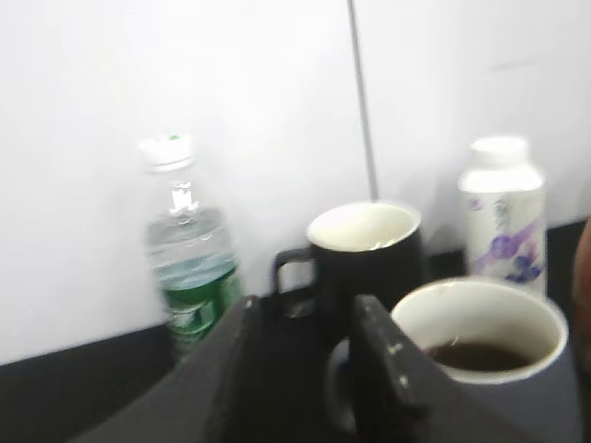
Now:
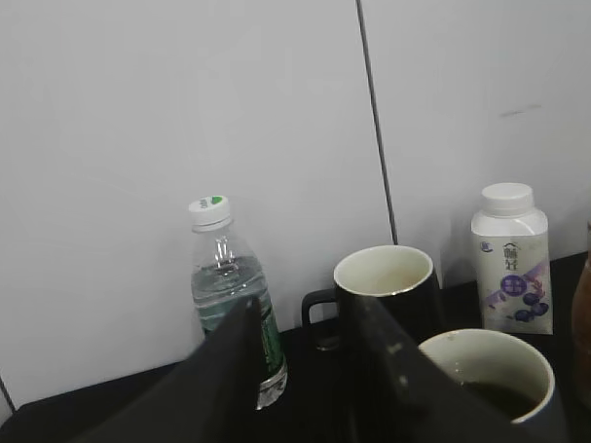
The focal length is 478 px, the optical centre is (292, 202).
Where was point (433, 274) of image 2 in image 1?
[418, 231]
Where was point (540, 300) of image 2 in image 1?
[532, 264]
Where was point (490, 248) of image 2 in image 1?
[479, 206]
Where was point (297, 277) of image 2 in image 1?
[268, 240]
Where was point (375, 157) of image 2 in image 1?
[356, 108]
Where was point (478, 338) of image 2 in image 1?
[472, 291]
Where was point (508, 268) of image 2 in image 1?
[498, 228]
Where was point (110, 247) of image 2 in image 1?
[53, 198]
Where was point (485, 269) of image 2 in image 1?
[473, 229]
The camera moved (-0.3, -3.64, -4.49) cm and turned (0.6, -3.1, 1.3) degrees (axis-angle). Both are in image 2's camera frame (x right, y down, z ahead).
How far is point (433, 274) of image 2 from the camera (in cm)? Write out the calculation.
Match in image 1: (418, 231)
Lens distortion: small
Without the rotation = (418, 231) rotated by (-0.6, 3.1, -1.3) degrees = (447, 233)
Disparity in y = 233 - 274 = -41 px
Pixels from centre = 233 - 202 = 31 px
Depth = (focal length * move down - pixels from centre * move ahead) / disparity = (478 * (-3.64) - 31 * (-4.49)) / (-41) = (-1739.92 - (-139.19)) / (-41) = -1600.73 / (-41) = 39.0 cm
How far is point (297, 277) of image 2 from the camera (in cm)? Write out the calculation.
Match in image 1: (268, 240)
Lens distortion: small
Without the rotation = (268, 240) rotated by (-0.6, 3.1, -1.3) degrees = (295, 245)
Disparity in y = 245 - 277 = -32 px
Pixels from centre = 245 - 202 = 43 px
Depth = (focal length * move down - pixels from centre * move ahead) / disparity = (478 * (-3.64) - 43 * (-4.49)) / (-32) = (-1739.92 - (-193.07)) / (-32) = -1546.85 / (-32) = 48.3 cm
